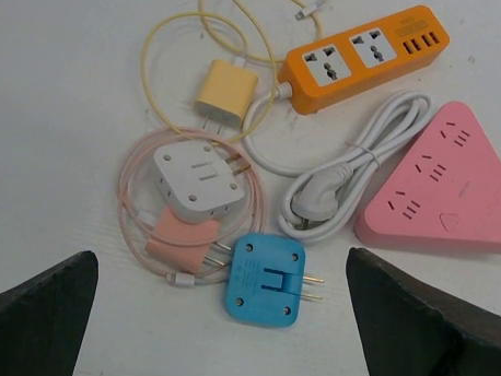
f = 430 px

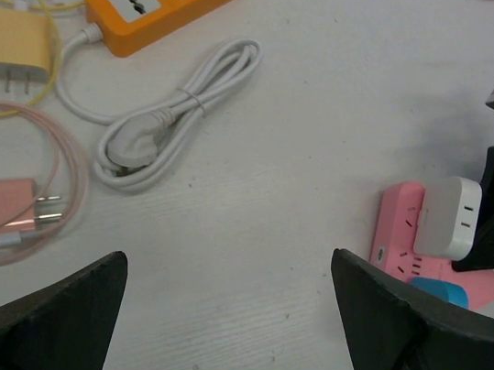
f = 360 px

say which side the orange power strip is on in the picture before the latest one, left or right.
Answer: right
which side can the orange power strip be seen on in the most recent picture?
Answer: left
